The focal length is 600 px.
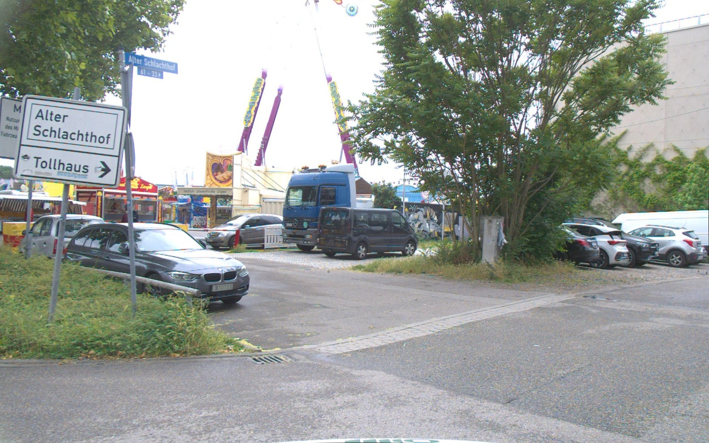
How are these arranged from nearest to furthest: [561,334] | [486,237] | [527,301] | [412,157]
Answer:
[561,334], [527,301], [486,237], [412,157]

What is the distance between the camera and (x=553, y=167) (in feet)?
59.3

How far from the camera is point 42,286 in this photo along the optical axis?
352 inches

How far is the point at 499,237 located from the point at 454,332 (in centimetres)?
808

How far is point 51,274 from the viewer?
31.7 feet

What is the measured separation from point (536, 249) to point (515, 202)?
1.82m

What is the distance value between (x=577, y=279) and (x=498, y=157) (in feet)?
14.0

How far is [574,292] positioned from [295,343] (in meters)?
7.41

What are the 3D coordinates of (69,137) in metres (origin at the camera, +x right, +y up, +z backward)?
(-3.63, 0.96, -7.44)

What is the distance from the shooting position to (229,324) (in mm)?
9226

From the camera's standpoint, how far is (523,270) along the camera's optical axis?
1661cm

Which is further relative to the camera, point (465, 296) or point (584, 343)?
point (465, 296)

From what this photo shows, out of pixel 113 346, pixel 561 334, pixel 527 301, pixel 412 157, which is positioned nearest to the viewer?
pixel 113 346

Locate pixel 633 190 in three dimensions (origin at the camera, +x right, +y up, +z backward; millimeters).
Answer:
(18884, 1804, -41233)

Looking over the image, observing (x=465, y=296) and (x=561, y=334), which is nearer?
(x=561, y=334)

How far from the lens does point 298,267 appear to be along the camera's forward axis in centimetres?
1918

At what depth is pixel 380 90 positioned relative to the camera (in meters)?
17.6

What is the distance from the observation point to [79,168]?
743cm

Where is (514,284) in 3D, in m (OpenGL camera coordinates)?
(3.78, -1.57, -14.67)

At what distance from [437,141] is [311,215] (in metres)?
10.1

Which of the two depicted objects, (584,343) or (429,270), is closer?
(584,343)

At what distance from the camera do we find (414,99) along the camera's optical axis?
1881 cm

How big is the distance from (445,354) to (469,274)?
8635mm
